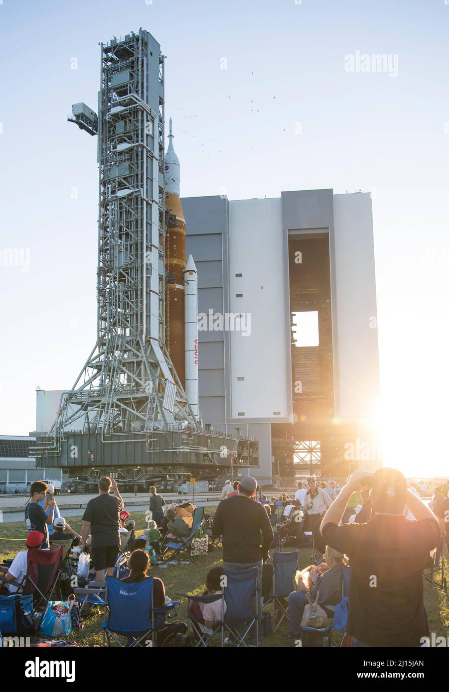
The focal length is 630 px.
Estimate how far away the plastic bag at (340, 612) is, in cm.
666.8
